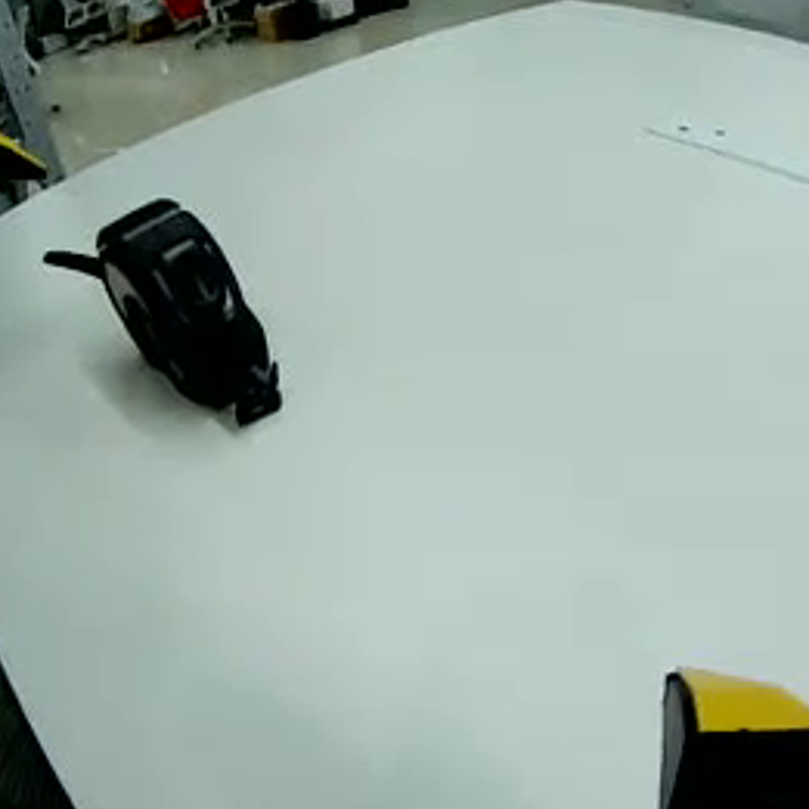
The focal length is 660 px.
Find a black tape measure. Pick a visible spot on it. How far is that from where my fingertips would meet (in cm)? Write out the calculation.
Where the fingertips would meet: pixel (350, 676), depth: about 12.5 cm
Black tape measure: pixel (172, 283), depth: about 27.0 cm
Forward = object depth - fingertip depth = 27.0 - 12.5 = 14.5 cm
Right of the fingertips: about -7.2 cm
Down from the fingertips: about -10.1 cm
Total distance = sqrt(forward^2 + right^2 + down^2) = sqrt(14.5^2 + (-7.2)^2 + (-10.1)^2) = 19.1 cm
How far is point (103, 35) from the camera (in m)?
5.26
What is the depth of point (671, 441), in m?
0.24
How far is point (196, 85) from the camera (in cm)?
356.6
